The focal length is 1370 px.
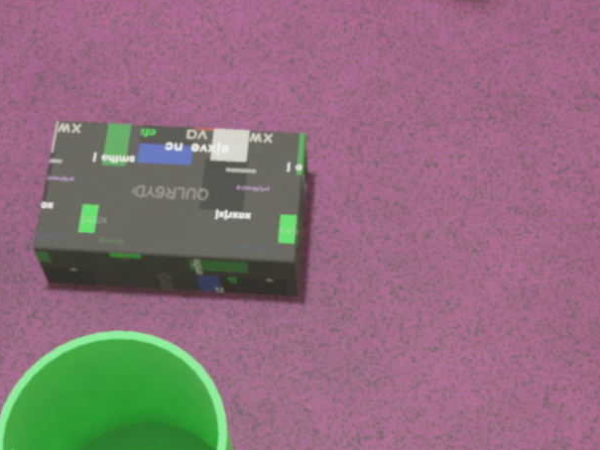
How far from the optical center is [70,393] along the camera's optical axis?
0.587 m

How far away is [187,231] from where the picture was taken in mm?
651

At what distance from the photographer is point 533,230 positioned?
2.263ft

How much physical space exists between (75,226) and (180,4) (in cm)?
16.8

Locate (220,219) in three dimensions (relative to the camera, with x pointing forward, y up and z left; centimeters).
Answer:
(65.3, 0.3, 3.8)

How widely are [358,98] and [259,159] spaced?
0.087 metres

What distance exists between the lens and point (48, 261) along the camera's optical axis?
66.1 centimetres

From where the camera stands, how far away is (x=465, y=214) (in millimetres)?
695

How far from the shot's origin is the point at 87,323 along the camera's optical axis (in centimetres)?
67.3

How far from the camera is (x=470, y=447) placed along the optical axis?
63.8 cm

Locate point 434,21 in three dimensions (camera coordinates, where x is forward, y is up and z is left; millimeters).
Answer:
(751, 112, -74)

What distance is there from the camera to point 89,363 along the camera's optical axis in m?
0.572

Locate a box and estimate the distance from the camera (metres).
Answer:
(174,208), 0.657 metres

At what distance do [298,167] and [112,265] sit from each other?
10.1 centimetres

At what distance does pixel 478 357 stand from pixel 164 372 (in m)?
0.163
